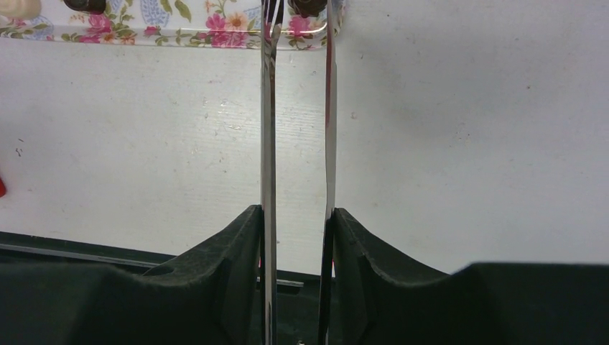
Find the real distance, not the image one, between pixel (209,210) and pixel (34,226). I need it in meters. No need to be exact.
They're about 0.22 m apart.
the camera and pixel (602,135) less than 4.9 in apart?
no
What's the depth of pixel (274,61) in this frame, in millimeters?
244 mm from the camera.
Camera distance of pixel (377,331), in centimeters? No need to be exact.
6 cm or so.
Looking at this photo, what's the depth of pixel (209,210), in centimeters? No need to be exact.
Close to 32 cm.
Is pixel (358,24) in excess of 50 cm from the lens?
no
